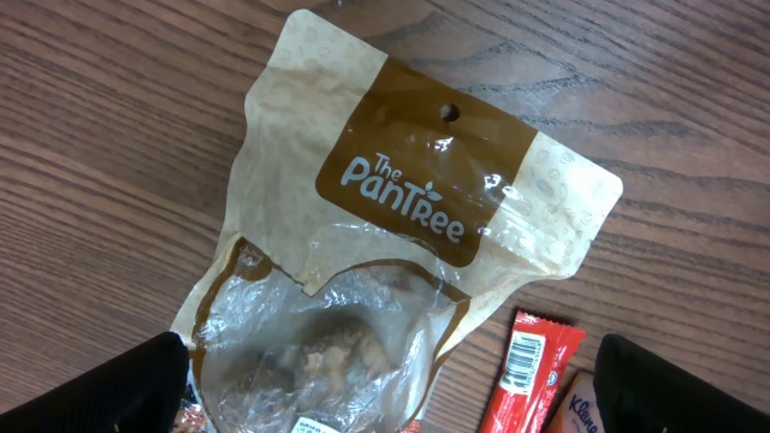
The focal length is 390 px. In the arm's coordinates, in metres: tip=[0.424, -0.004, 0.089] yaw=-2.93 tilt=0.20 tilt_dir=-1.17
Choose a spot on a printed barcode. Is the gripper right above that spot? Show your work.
Printed barcode: at (527, 343)
Spot straight below the gripper: (389, 258)
Error right in the picture ≈ 0.067 m
Error up in the picture ≈ -0.049 m
Picture right, in the arm's axes = (cos(yaw), sin(yaw)) = (cos(-2.93), sin(-2.93)) = (-0.978, -0.210)
Picture up, in the arm's axes = (-sin(yaw), cos(yaw)) = (0.210, -0.978)
Move = error right · picture right + error up · picture up = 0.067 · (-0.978, -0.210) + (-0.049) · (0.210, -0.978) = (-0.076, 0.034) m
Goal = tip + move = (0.424, -0.004) + (-0.076, 0.034) = (0.348, 0.030) m
Length of the move = √((-0.076)² + 0.034²) = 0.083 m
Lined up (within 0.02 m)? 0.083 ≥ 0.02, so no
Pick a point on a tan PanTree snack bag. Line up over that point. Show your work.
Tan PanTree snack bag: at (413, 205)
Spot straight below the gripper: (389, 258)
Error right in the picture ≈ 0.009 m
Error up in the picture ≈ 0.023 m
Picture right, in the arm's axes = (cos(yaw), sin(yaw)) = (cos(-2.93), sin(-2.93)) = (-0.978, -0.210)
Picture up, in the arm's axes = (-sin(yaw), cos(yaw)) = (0.210, -0.978)
Move = error right · picture right + error up · picture up = 0.009 · (-0.978, -0.210) + 0.023 · (0.210, -0.978) = (-0.004, -0.024) m
Goal = tip + move = (0.424, -0.004) + (-0.004, -0.024) = (0.420, -0.028) m
Length of the move = √((-0.004)² + (-0.024)²) = 0.024 m
Already lined up (within 0.02 m)? 0.024 ≥ 0.02, so no
